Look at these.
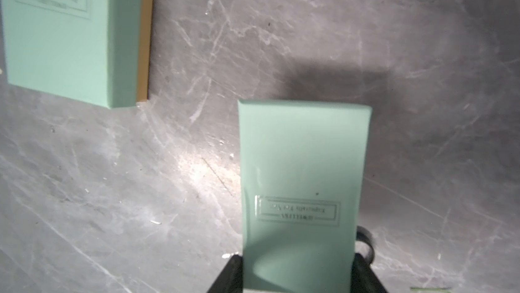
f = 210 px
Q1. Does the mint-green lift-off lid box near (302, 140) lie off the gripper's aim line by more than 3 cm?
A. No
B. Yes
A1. B

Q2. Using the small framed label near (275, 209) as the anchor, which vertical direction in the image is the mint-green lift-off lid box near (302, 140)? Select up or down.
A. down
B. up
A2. B

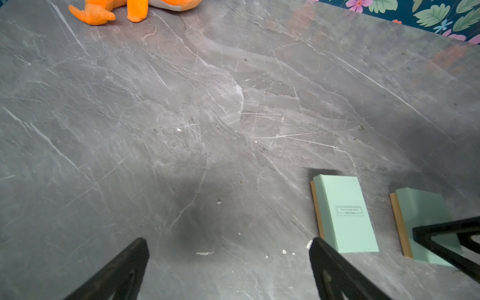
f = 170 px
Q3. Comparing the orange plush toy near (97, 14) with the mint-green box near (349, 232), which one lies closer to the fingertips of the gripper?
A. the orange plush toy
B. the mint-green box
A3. B

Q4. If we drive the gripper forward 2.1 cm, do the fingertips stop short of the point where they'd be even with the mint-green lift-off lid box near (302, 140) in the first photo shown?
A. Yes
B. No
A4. B

